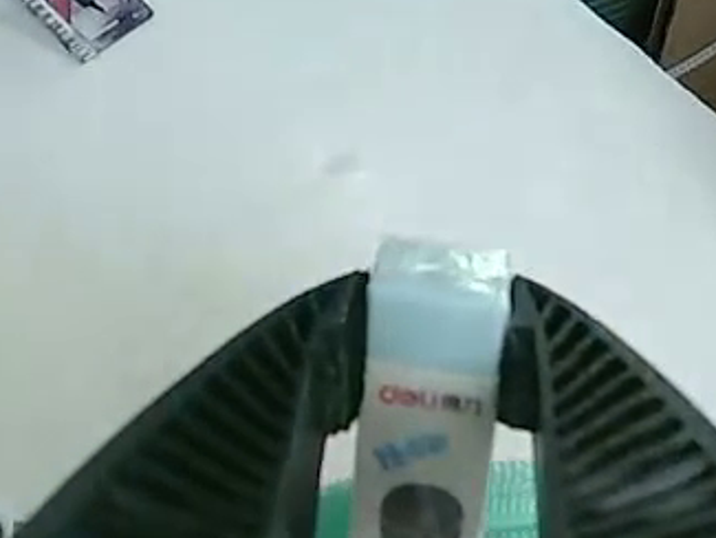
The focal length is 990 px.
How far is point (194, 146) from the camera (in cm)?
47.1
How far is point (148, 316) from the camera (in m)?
0.40
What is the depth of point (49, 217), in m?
0.42
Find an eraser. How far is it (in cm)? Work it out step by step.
Position in the image: (426, 472)
Edge pixels: (356, 454), (490, 465)
Size in pixels = √((490 - 356)² + (465 - 454)²) = 134 px
Physical size ≈ 1.9 cm
Depth = focal length · physical size / size in pixels = 990 · 1.9 / 134 = 14.0 cm
